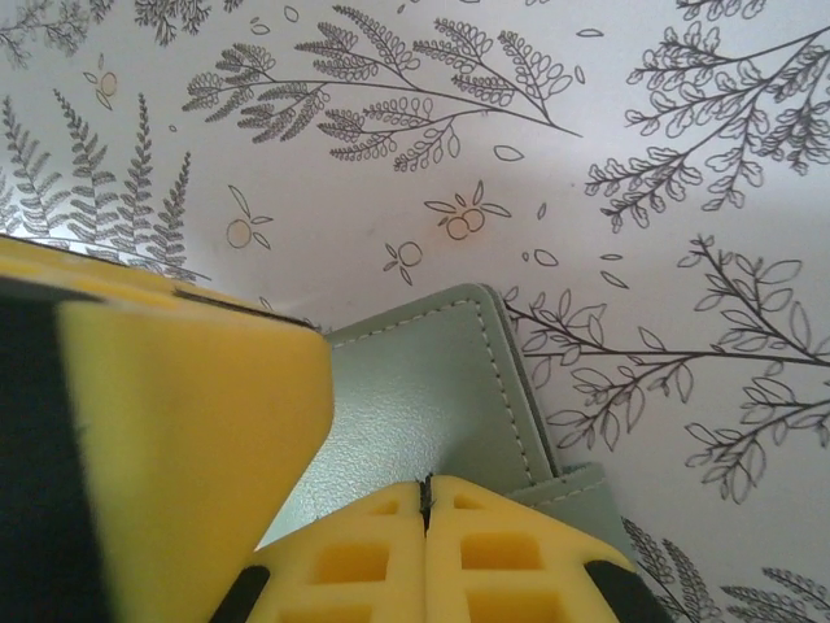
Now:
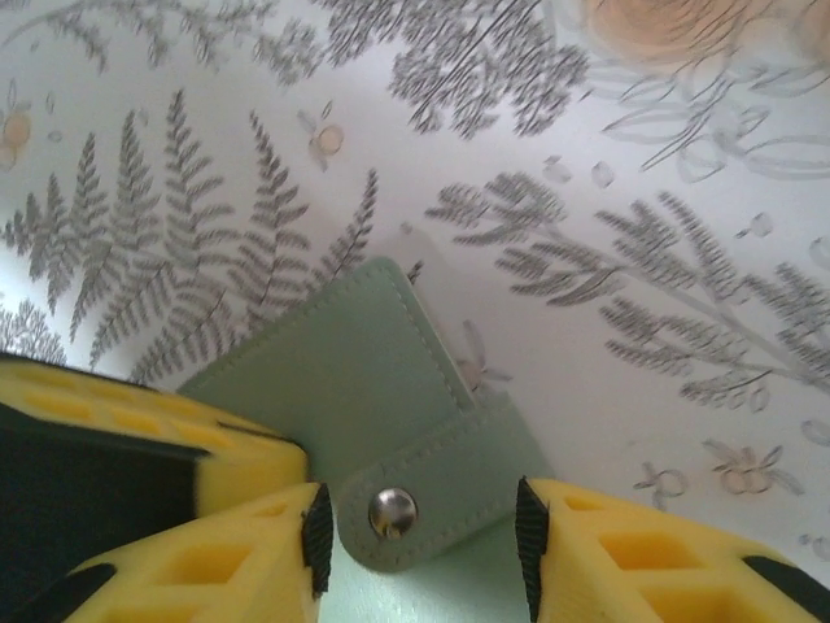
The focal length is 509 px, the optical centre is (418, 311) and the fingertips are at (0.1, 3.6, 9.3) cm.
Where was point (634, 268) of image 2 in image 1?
[333, 77]
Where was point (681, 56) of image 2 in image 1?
out of view
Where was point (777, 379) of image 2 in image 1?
[461, 120]
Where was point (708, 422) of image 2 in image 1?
[422, 182]
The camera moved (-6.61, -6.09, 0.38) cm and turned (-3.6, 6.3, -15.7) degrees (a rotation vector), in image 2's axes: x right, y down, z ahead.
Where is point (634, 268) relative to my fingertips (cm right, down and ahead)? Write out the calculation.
In image 1: (333, 77)
Lens distortion: small
Corrected for the turn = (333, 77) rotated by (3.6, -6.3, 15.7) degrees = (346, 10)
Disparity in x = 346 - 634 = -288 px
Pixels from centre = 346 - 418 = -72 px
Depth = (focal length * move right - pixels from centre * move ahead) / disparity = (509 * (-6.61) - (-72) * 0.38) / (-288) = (-3364.49 - (-27.36)) / (-288) = -3337.13 / (-288) = 11.6 cm
Right of the camera = (x - centre x) * depth / focal length = (634 - 418) * 11.6 / 509 = 4.9 cm
Down from the camera = (y - centre y) * depth / focal length = (268 - 311) * 11.6 / 509 = -1.0 cm
From the fingertips = (right, down, depth) - fingertips = (4.9, -1.0, 11.6) - (0.1, 3.6, 9.3) = (4.8, -4.6, 2.3) cm
Is that point where the fingertips would close? no
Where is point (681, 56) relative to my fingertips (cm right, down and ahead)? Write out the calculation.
In image 1: out of view, so can't triangulate
Estimated depth: about 11.2 cm
Right of the camera = (x - centre x) * depth / focal length = (681 - 418) * 11.2 / 509 = 5.8 cm
Down from the camera = (y - centre y) * depth / focal length = (56 - 311) * 11.2 / 509 = -5.6 cm
From the fingertips = (right, down, depth) - fingertips = (5.8, -5.6, 11.2) - (0.1, 3.6, 9.3) = (5.7, -9.2, 1.9) cm
Is that point where the fingertips would close? no
